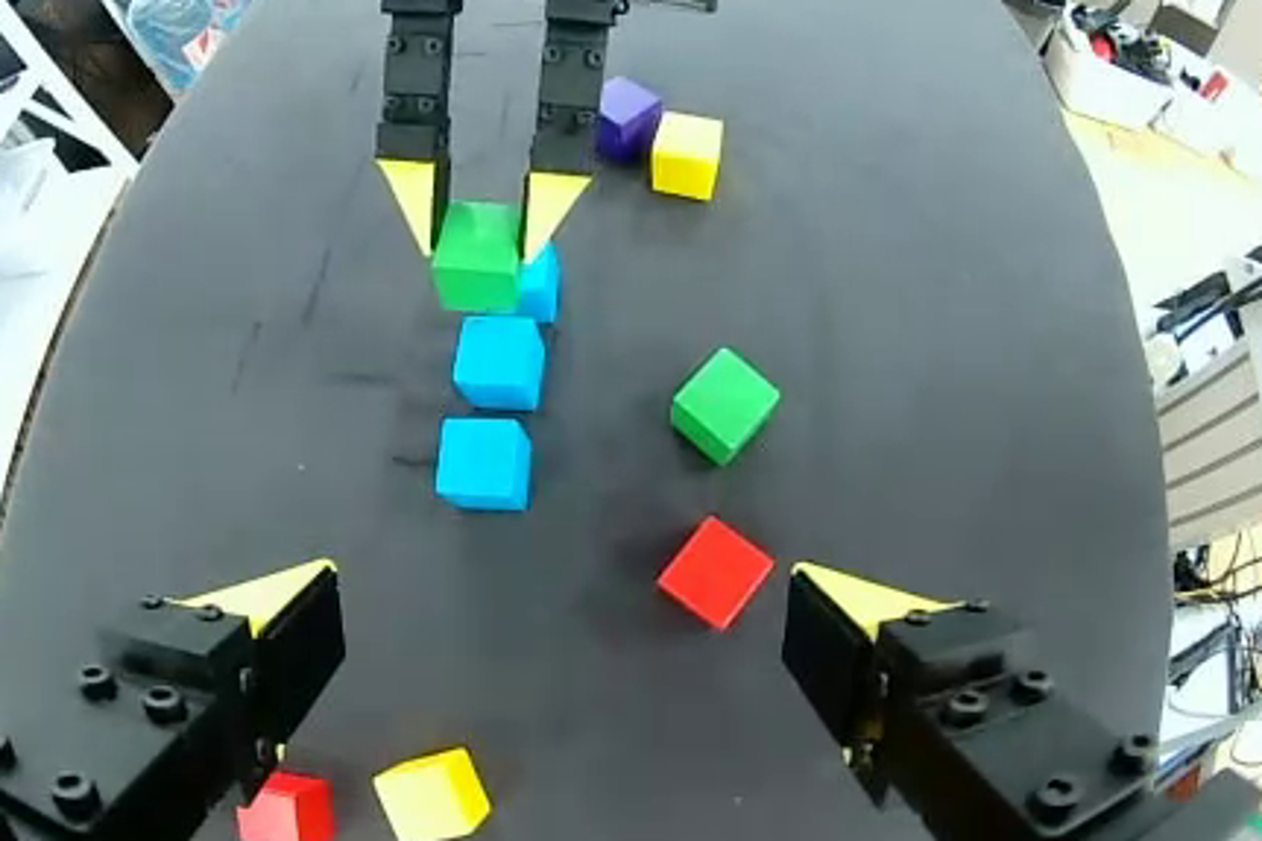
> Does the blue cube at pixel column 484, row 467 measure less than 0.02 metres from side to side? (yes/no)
no
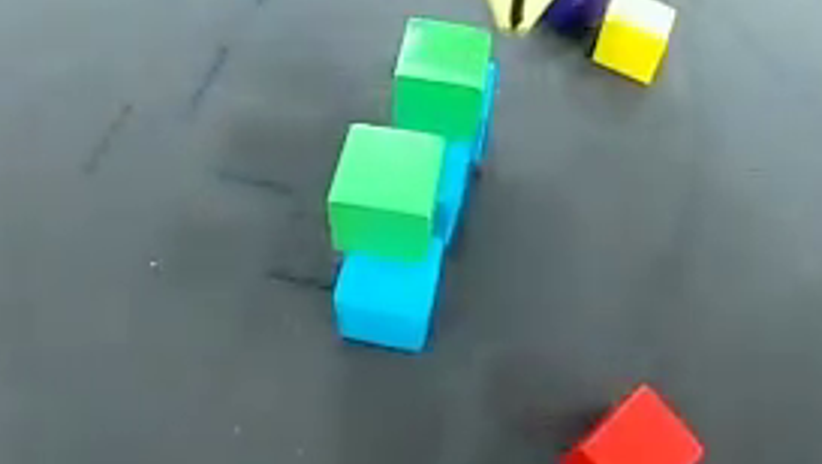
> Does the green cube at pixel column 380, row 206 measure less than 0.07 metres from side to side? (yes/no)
yes
